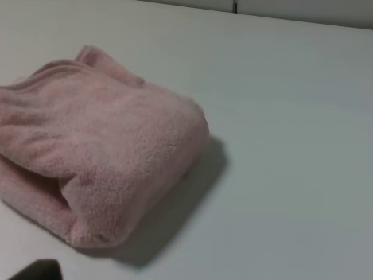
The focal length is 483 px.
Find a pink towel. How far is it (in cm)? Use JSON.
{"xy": [94, 172], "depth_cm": 37.3}
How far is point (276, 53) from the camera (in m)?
0.626
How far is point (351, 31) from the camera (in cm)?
67.8
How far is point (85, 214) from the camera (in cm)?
37.3
